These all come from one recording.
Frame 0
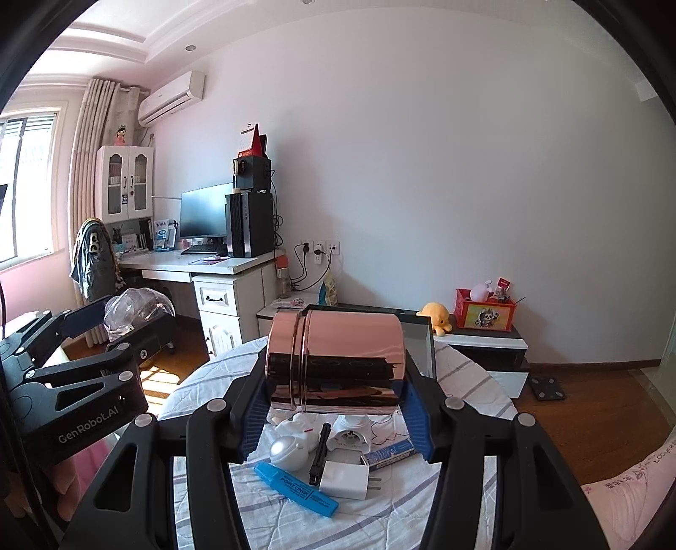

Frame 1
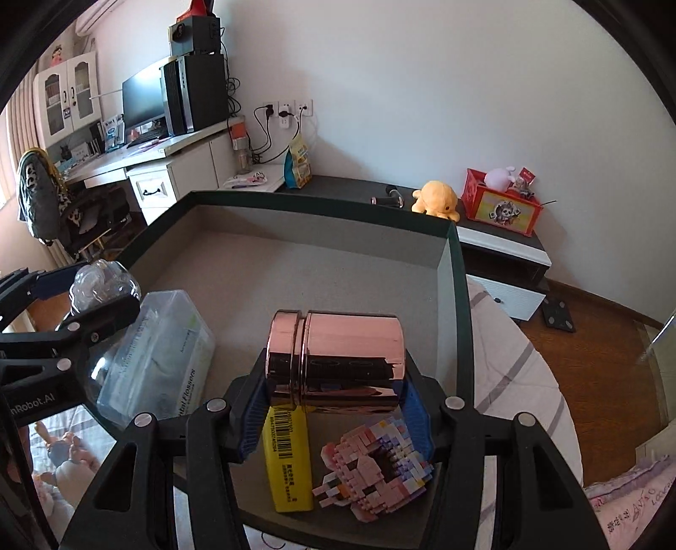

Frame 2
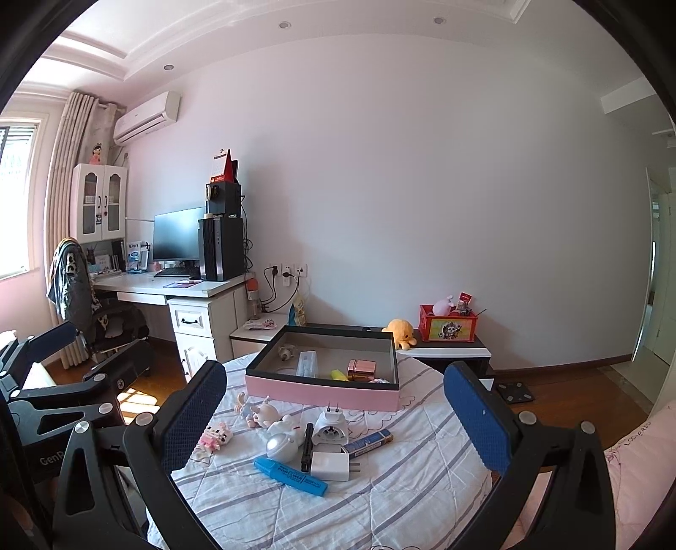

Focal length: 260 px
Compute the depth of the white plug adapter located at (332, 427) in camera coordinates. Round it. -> The camera is 0.35m from the white plug adapter located at (332, 427).
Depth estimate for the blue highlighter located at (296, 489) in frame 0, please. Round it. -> 0.21m from the camera.
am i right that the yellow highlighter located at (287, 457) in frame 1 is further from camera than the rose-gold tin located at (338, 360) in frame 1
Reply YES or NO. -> YES
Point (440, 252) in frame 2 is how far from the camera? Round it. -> Estimated at 1.52m.
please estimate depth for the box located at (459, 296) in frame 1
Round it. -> 0.16m from the camera.
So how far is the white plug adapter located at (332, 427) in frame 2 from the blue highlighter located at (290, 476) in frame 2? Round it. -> About 0.10m apart.
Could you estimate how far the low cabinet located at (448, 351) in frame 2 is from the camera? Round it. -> Approximately 1.30m.
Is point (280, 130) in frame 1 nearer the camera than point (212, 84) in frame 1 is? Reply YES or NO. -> NO
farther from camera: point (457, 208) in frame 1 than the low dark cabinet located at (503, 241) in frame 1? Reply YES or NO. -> YES
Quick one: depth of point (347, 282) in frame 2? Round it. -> Around 1.64m.
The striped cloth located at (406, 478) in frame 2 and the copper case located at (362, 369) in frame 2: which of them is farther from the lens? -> It would be the copper case.
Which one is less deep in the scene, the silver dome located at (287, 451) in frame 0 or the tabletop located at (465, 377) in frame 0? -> The silver dome is closer to the camera.
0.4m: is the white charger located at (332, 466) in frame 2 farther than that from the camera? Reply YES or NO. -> NO
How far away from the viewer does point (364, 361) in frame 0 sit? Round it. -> Roughly 0.09m from the viewpoint.
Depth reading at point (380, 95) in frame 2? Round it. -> 1.36m, roughly.
